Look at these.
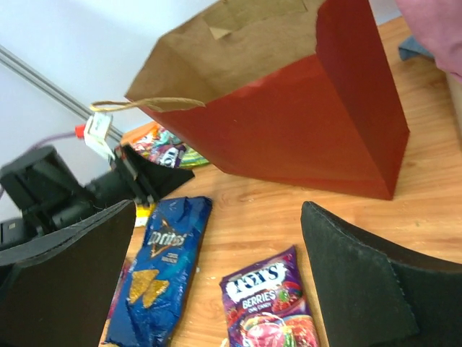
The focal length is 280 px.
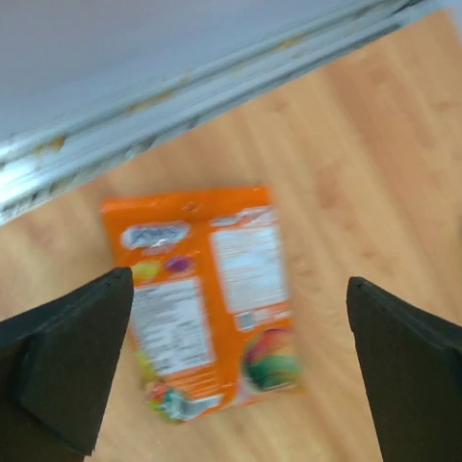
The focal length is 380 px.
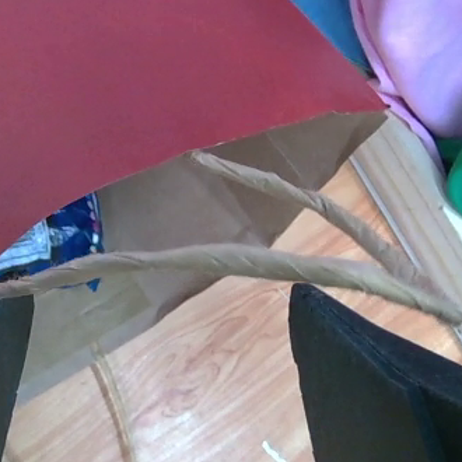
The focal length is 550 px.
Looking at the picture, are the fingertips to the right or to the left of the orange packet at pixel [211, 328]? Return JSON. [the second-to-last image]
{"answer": "right"}
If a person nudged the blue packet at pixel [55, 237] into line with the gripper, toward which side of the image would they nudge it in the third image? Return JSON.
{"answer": "right"}
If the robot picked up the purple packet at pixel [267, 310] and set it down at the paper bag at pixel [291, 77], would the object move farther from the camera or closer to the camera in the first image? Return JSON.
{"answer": "closer"}
